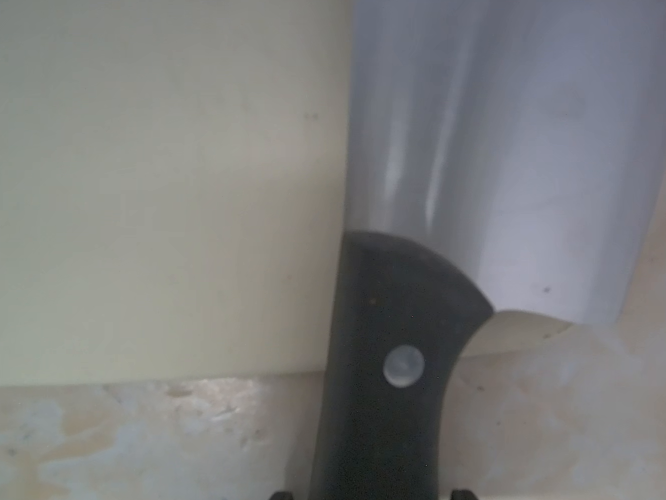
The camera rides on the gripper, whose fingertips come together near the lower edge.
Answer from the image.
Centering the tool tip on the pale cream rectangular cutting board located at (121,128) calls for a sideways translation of 46 millimeters to the left.
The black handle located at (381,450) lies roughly 35 millimeters from the fingertips.
